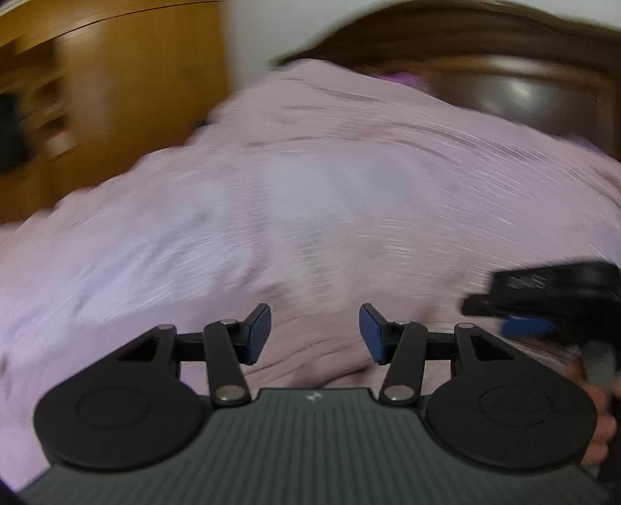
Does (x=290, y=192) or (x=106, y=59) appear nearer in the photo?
(x=290, y=192)

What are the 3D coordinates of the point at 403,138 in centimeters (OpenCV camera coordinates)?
(21.0, -25.3, 63.4)

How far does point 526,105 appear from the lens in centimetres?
79.3

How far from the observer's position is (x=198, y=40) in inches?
90.15

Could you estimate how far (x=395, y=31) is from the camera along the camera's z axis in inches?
44.32

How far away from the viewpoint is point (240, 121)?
120.3 centimetres

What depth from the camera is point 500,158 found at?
0.515m

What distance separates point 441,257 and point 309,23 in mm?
2094

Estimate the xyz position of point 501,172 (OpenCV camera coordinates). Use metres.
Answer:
(0.382, -0.149, 0.492)

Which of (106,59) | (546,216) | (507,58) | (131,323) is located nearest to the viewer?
(131,323)

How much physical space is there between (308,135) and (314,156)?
0.380 meters

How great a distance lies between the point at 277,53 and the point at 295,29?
0.326 meters

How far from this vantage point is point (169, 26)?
6.690 ft

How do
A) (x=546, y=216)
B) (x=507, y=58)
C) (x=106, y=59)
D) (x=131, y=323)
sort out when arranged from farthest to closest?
(x=106, y=59) → (x=507, y=58) → (x=546, y=216) → (x=131, y=323)

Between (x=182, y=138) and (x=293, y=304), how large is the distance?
288.1cm

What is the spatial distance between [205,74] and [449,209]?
9.864 ft

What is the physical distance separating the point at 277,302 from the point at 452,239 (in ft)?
0.873

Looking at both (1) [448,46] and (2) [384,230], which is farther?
(1) [448,46]

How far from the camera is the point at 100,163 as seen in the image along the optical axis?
2164mm

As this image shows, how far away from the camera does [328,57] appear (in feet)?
5.032

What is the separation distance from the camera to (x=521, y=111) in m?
0.816

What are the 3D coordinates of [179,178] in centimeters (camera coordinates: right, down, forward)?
(-41.6, -20.4, 80.4)

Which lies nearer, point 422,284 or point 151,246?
point 422,284
